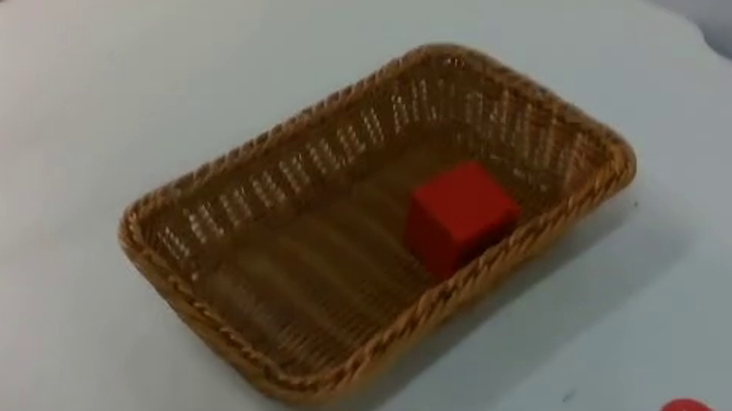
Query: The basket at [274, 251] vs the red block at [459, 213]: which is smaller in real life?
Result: The red block
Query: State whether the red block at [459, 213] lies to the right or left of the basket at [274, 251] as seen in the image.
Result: Right
